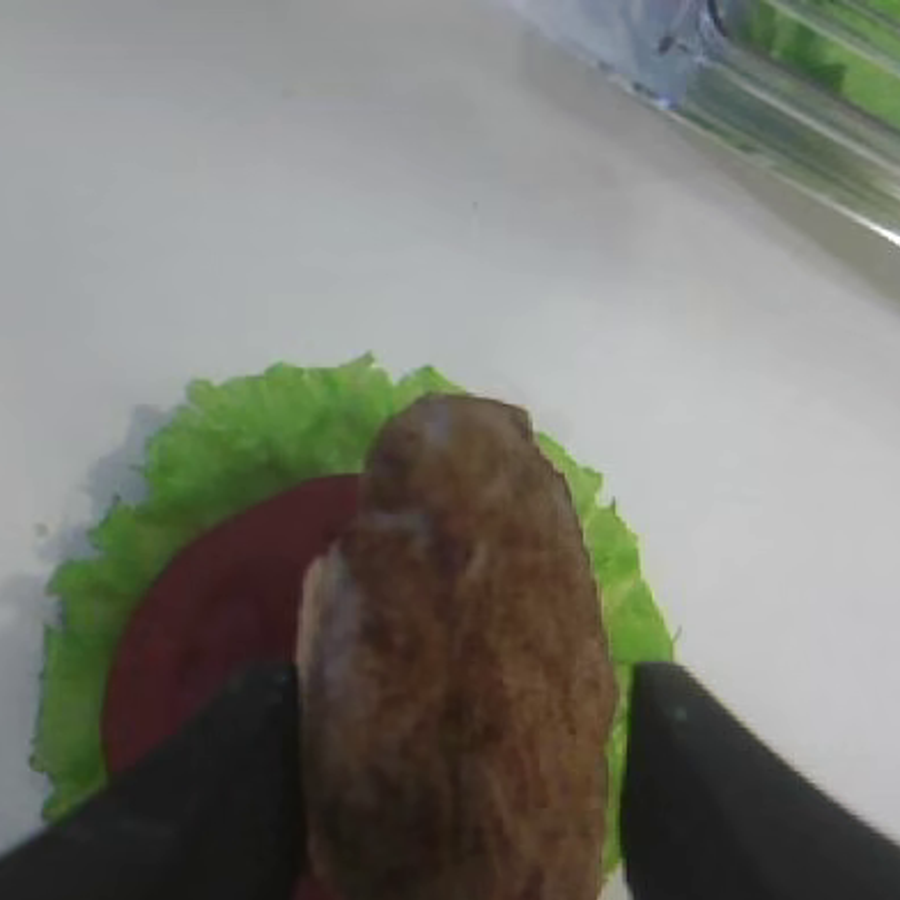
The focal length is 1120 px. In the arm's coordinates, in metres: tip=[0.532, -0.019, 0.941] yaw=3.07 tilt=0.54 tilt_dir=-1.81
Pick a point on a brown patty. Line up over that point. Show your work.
Brown patty: at (458, 735)
Going straight down, the gripper lands at: (468, 746)
Gap right in the image ~ -0.003 m
Gap up in the image ~ 0.002 m
Image right, in the arm's axes = (cos(yaw), sin(yaw)) = (cos(3.07), sin(3.07)) = (-0.997, 0.072)
Image up, in the arm's axes = (-sin(yaw), cos(yaw)) = (-0.072, -0.997)
Move = gap right * image right + gap up * image up = -0.003 * (-0.997, 0.072) + 0.002 * (-0.072, -0.997) = (0.003, -0.002) m
Goal = tip + move = (0.532, -0.019) + (0.003, -0.002) = (0.535, -0.021) m
Distance to move = sqrt(0.003**2 + (-0.002)**2) = 0.004 m
Lined up before the move (within 0.02 m)? 0.004 < 0.02, so yes
